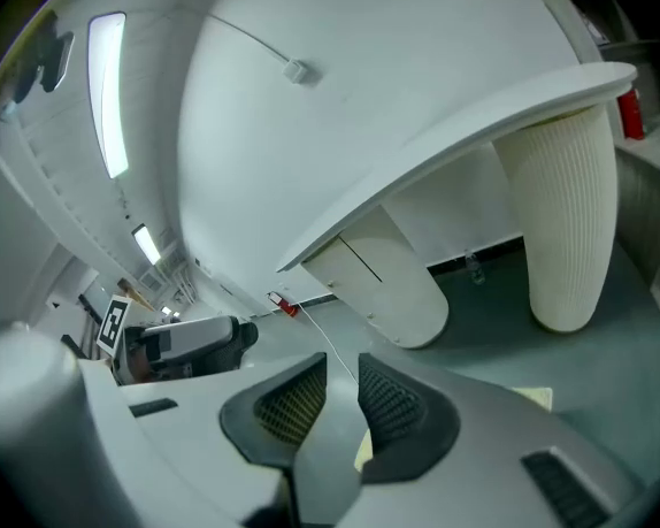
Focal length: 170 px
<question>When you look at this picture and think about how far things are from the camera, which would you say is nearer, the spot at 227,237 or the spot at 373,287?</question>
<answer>The spot at 373,287 is closer to the camera.</answer>
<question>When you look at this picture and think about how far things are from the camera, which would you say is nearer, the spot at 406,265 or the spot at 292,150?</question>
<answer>The spot at 406,265 is closer to the camera.</answer>
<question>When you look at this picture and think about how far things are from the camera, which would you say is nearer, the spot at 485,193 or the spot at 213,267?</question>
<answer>The spot at 485,193 is closer to the camera.</answer>
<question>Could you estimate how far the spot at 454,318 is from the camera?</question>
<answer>Looks like 732 millimeters.</answer>
